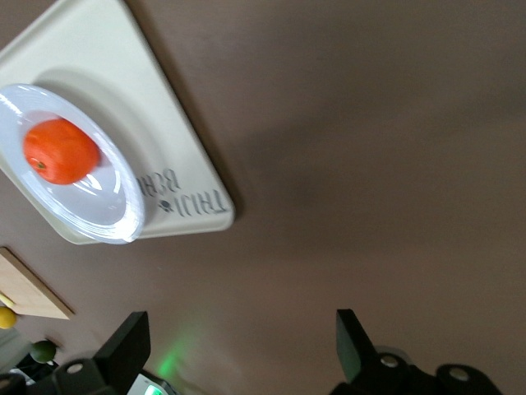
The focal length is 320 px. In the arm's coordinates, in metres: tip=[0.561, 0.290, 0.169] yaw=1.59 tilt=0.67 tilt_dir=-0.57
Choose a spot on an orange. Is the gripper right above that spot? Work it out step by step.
Orange: pixel (61, 152)
Spot straight below the gripper: (325, 160)
Gap right in the picture ≈ -0.274 m
Gap up in the picture ≈ -0.020 m (measured parallel to the ground, though from here the point appears above the landing spot)
Picture right, in the arm's axes = (cos(yaw), sin(yaw)) = (cos(1.59), sin(1.59)) = (-0.019, 1.000)
Picture up, in the arm's axes = (-sin(yaw), cos(yaw)) = (-1.000, -0.019)
Move = gap right × picture right + gap up × picture up = -0.274 × (-0.019, 1.000) + (-0.020) × (-1.000, -0.019) = (0.025, -0.274) m
Goal = tip + move = (0.561, 0.290) + (0.025, -0.274) = (0.586, 0.016) m
Length of the move = √(0.025² + (-0.274)²) = 0.275 m
Lined up (within 0.02 m)? 0.275 ≥ 0.02, so no
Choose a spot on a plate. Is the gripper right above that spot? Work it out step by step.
Plate: pixel (101, 206)
Spot straight below the gripper: (325, 160)
Gap right in the picture ≈ -0.317 m
Gap up in the picture ≈ -0.142 m
Picture right, in the arm's axes = (cos(yaw), sin(yaw)) = (cos(1.59), sin(1.59)) = (-0.019, 1.000)
Picture up, in the arm's axes = (-sin(yaw), cos(yaw)) = (-1.000, -0.019)
Move = gap right × picture right + gap up × picture up = -0.317 × (-0.019, 1.000) + (-0.142) × (-1.000, -0.019) = (0.148, -0.314) m
Goal = tip + move = (0.561, 0.290) + (0.148, -0.314) = (0.709, -0.024) m
Length of the move = √(0.148² + (-0.314)²) = 0.347 m
Lined up (within 0.02 m)? 0.347 ≥ 0.02, so no
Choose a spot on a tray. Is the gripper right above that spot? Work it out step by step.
Tray: pixel (85, 51)
Spot straight below the gripper: (325, 160)
Gap right in the picture ≈ -0.250 m
Gap up in the picture ≈ 0.074 m
Picture right, in the arm's axes = (cos(yaw), sin(yaw)) = (cos(1.59), sin(1.59)) = (-0.019, 1.000)
Picture up, in the arm's axes = (-sin(yaw), cos(yaw)) = (-1.000, -0.019)
Move = gap right × picture right + gap up × picture up = -0.250 × (-0.019, 1.000) + 0.074 × (-1.000, -0.019) = (-0.069, -0.251) m
Goal = tip + move = (0.561, 0.290) + (-0.069, -0.251) = (0.492, 0.039) m
Length of the move = √((-0.069)² + (-0.251)²) = 0.260 m
Lined up (within 0.02 m)? 0.260 ≥ 0.02, so no
